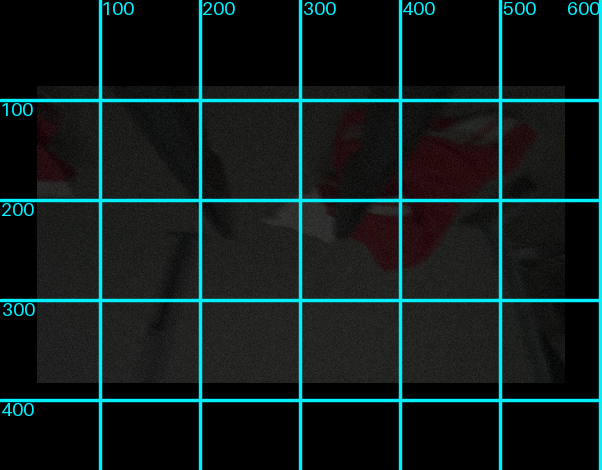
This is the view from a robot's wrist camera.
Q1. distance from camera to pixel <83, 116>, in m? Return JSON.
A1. {"result_m": 0.222}

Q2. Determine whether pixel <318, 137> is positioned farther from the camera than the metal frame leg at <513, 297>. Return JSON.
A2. {"result": false}

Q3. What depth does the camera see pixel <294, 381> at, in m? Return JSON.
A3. {"result_m": 0.597}

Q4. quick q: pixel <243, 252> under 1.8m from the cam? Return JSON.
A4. {"result": true}

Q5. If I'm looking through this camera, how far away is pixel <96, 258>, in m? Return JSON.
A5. {"result_m": 0.644}

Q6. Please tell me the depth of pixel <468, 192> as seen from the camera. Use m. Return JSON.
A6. {"result_m": 0.249}

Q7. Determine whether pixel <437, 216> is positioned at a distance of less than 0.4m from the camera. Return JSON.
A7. {"result": true}

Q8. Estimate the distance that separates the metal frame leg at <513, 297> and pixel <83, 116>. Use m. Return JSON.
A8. {"result_m": 1.100}

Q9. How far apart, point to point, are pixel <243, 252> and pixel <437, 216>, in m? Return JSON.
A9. {"result_m": 0.566}

